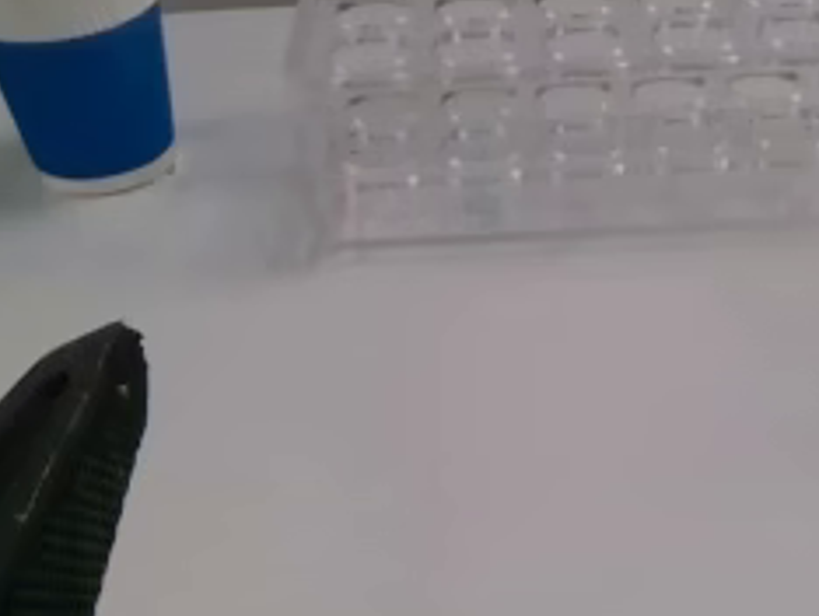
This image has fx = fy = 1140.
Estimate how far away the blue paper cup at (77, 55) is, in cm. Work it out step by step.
Physical size ≈ 6.5 cm
Edges: (2, 89), (159, 20)
Apparent size = √((159 − 2)² + (89 − 20)²) = 171 px
Distance from the camera = focal length × physical size ÷ apparent size = 1140 × 6.5 ÷ 171 = 43.3 cm
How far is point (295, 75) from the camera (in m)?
0.378
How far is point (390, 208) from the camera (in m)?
0.413
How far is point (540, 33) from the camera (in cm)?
39.5
